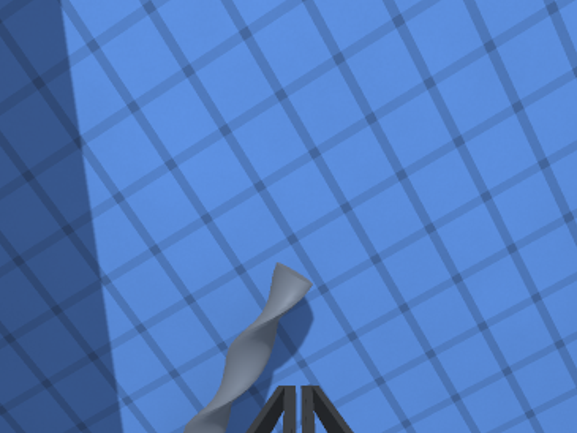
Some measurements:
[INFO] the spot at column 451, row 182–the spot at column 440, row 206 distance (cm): 0.7
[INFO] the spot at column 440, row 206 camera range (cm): 14.1
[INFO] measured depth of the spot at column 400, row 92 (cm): 13.5
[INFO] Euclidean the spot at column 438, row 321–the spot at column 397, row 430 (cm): 4.0
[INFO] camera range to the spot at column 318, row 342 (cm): 14.8
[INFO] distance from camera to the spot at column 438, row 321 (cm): 14.7
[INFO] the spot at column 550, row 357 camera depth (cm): 15.0
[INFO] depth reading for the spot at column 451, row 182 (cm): 13.9
